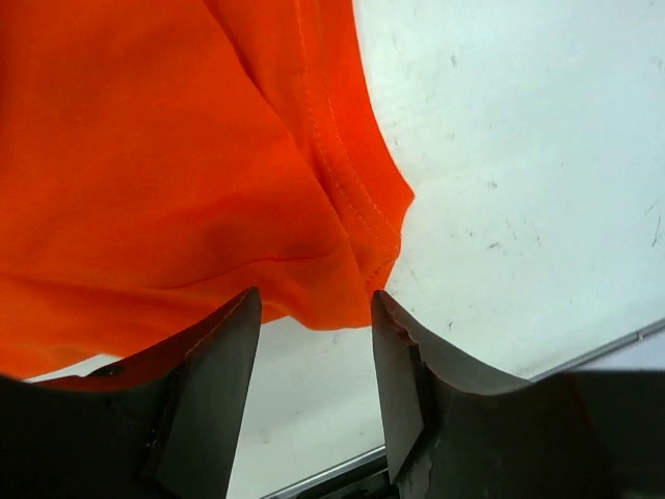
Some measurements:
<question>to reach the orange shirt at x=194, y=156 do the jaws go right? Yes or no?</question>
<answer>No.</answer>
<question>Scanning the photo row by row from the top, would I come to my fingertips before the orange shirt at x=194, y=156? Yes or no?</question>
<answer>No.</answer>
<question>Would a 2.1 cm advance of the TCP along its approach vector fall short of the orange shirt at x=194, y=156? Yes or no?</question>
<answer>Yes.</answer>
